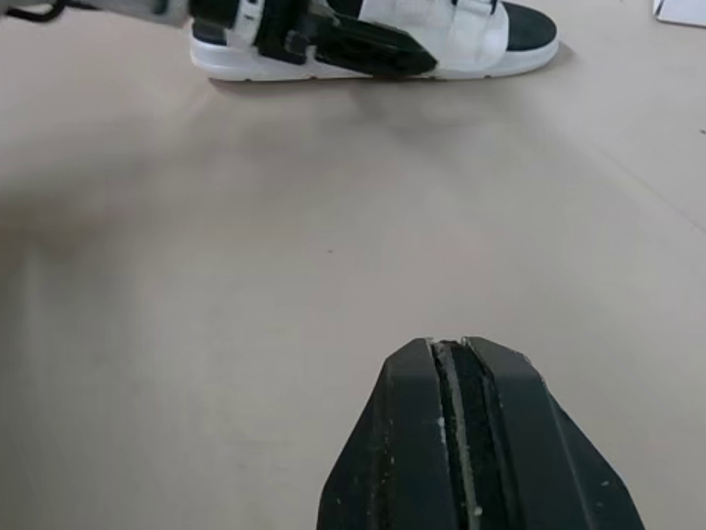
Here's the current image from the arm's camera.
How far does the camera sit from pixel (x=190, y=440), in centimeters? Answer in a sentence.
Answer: Pixel (x=190, y=440) sits 22.0 centimeters from the camera.
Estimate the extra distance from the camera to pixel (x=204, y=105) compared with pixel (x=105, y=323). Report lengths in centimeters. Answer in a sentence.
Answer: Compared with pixel (x=105, y=323), pixel (x=204, y=105) is farther from the lens by 13.3 centimeters.
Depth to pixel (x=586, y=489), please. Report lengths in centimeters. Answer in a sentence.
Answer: Pixel (x=586, y=489) sits 6.1 centimeters from the camera.
